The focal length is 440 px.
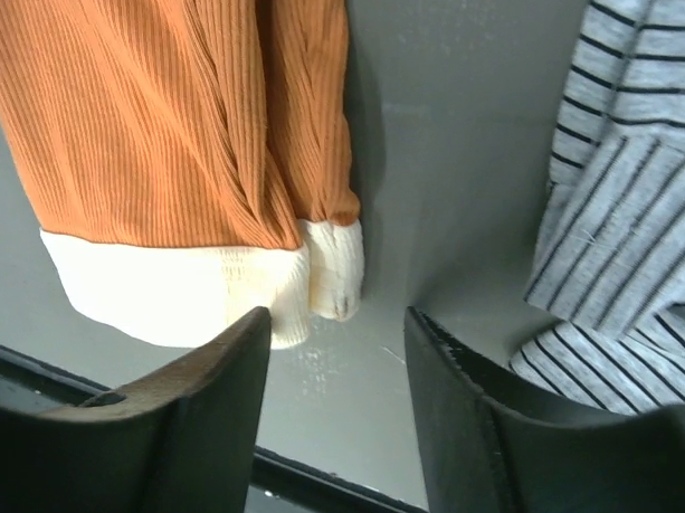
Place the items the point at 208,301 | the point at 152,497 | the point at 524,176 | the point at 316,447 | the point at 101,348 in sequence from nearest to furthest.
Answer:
the point at 152,497, the point at 524,176, the point at 208,301, the point at 316,447, the point at 101,348

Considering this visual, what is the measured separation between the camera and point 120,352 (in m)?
0.252

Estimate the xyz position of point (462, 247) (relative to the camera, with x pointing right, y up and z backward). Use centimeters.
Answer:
(3.6, 0.3, -13.3)

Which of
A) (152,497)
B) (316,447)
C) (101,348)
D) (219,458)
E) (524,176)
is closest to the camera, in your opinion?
(152,497)

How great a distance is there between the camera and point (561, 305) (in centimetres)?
11.4

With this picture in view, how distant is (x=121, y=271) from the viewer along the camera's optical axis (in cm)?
16.4

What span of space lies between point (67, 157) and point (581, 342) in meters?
0.184

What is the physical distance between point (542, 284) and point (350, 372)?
0.298 feet

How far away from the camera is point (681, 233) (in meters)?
0.097

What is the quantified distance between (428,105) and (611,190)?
0.050 metres

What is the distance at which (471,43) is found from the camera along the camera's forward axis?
4.16 inches

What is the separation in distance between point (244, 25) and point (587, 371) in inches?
5.30

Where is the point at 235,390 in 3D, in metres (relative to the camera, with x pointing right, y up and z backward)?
(-0.024, -0.029, -0.096)

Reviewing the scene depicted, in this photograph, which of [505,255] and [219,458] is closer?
[219,458]

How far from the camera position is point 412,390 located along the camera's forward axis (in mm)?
128

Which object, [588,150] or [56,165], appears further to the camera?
[56,165]

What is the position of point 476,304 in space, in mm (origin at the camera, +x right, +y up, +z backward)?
(43, -15, -140)

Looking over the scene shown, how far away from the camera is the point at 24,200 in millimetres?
216

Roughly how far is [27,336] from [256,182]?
0.860 feet

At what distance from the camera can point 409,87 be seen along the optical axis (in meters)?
0.117

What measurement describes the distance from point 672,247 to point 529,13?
0.063 metres

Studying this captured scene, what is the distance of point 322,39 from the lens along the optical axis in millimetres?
115
